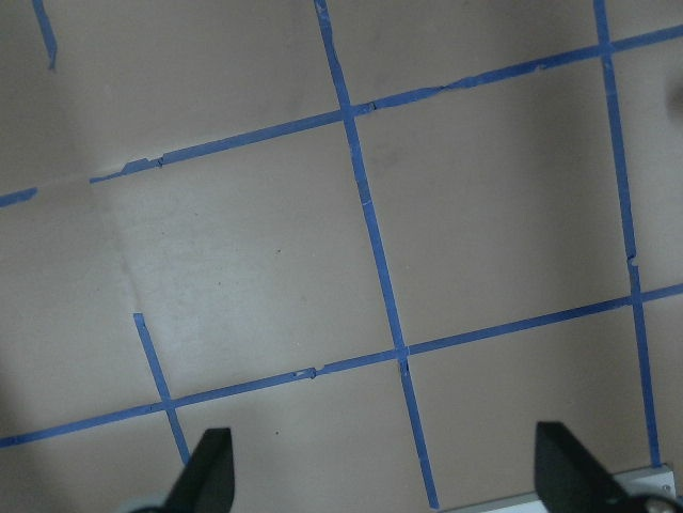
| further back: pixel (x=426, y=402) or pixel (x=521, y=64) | pixel (x=426, y=402) |
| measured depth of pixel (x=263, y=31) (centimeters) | 43.8 |
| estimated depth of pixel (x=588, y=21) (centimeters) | 43.8 |
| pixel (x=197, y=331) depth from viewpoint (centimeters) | 49.6 |
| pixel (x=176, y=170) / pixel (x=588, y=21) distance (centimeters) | 39.7 |
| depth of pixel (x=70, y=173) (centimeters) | 46.2 |
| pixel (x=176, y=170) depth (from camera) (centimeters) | 46.3 |
